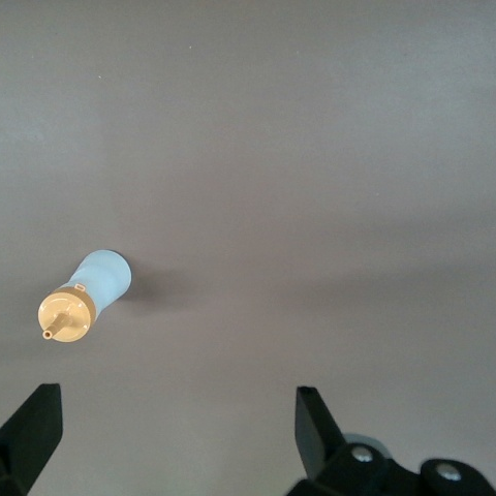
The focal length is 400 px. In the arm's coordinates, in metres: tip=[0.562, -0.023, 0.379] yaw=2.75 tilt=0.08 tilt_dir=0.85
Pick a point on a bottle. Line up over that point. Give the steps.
Bottle: at (100, 279)
Going straight down, the gripper lands at: (204, 241)
Gap right in the picture ≈ -0.118 m
Gap up in the picture ≈ -0.029 m
Picture right, in the arm's axes = (cos(yaw), sin(yaw)) = (cos(2.75), sin(2.75)) = (-0.924, 0.382)
Picture up, in the arm's axes = (-sin(yaw), cos(yaw)) = (-0.382, -0.924)
Move = gap right × picture right + gap up × picture up = -0.118 × (-0.924, 0.382) + (-0.029) × (-0.382, -0.924) = (0.120, -0.018) m
Target = tip + move = (0.562, -0.023) + (0.120, -0.018) = (0.682, -0.041) m
Length of the move = √(0.120² + (-0.018)²) = 0.121 m
Lined up before the move (within 0.02 m)? 0.121 ≥ 0.02, so no
